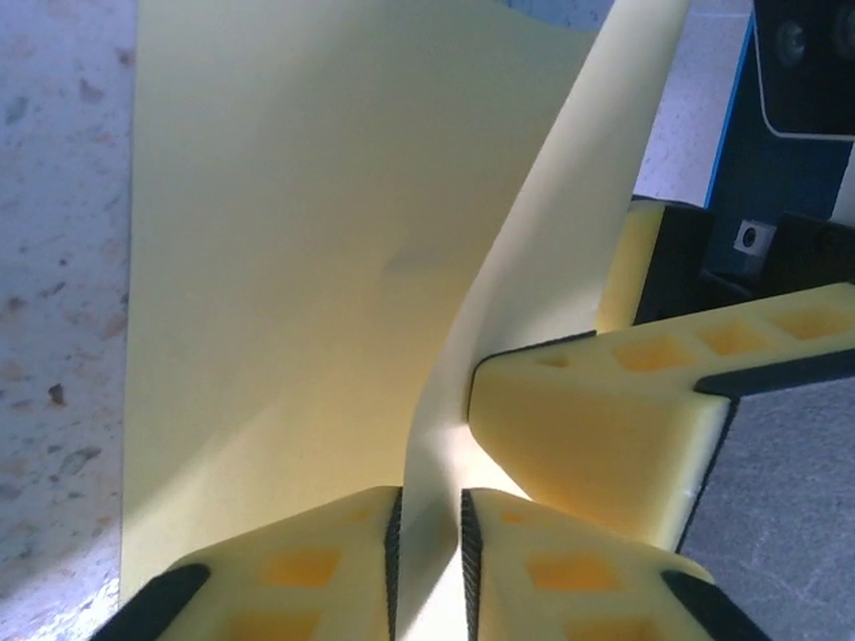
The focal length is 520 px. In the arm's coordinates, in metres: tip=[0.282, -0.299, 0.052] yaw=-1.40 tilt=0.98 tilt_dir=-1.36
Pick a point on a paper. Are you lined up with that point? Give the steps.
Paper: at (337, 150)
Spot straight below the gripper: (429, 508)
Error right in the image ≈ 0.023 m (measured parallel to the ground, though from here the point appears left of the landing spot)
Error up in the image ≈ 0.057 m
Image right, in the arm's axes = (cos(yaw), sin(yaw)) = (cos(-1.40), sin(-1.40)) = (0.170, -0.985)
Image up, in the arm's axes = (-sin(yaw), cos(yaw)) = (0.985, 0.170)
Move = error right * image right + error up * image up = 0.023 * (0.170, -0.985) + 0.057 * (0.985, 0.170) = (0.060, -0.013) m
Target = tip + move = (0.282, -0.299) + (0.060, -0.013) = (0.342, -0.312) m
Length of the move = sqrt(0.060^2 + (-0.013)^2) = 0.061 m
Lined up (within 0.02 m)? 0.061 >= 0.02, so no
